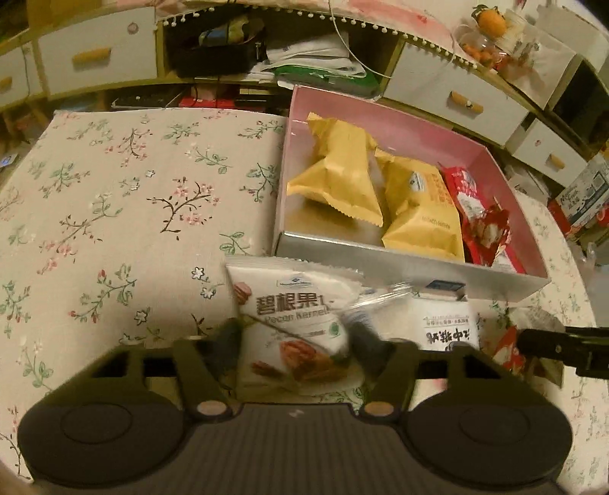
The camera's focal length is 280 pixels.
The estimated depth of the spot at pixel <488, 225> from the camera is 21.3 centimetres.
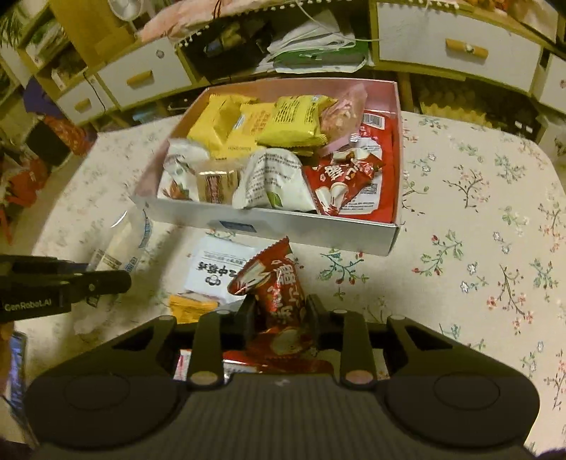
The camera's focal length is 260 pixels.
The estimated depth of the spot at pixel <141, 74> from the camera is 65.9 centimetres.
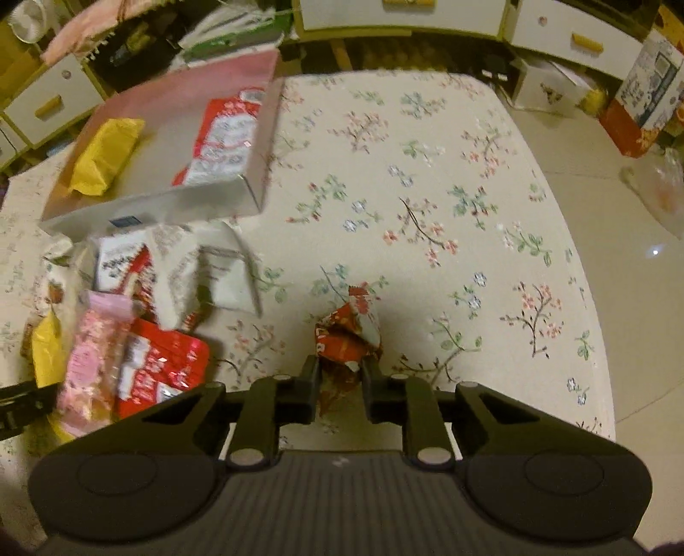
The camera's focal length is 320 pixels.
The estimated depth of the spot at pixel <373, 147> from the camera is 25.8 centimetres.
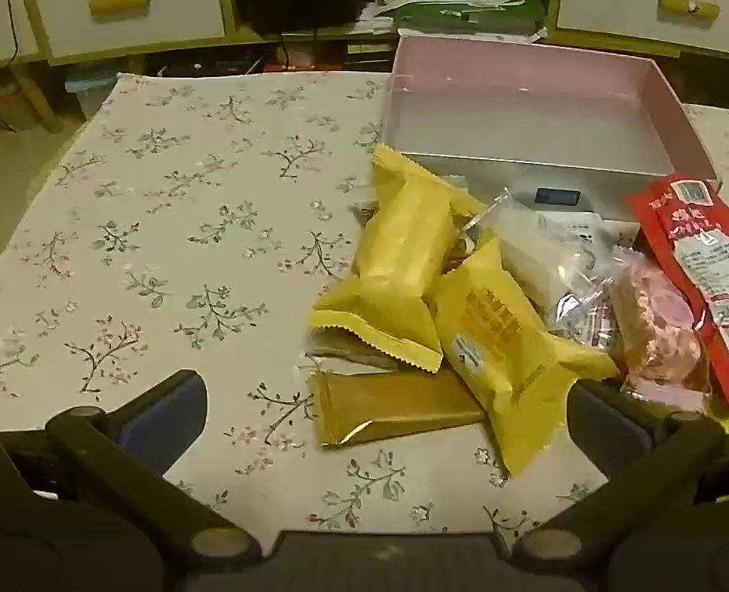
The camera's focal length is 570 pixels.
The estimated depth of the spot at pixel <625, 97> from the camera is 49.9 centimetres.
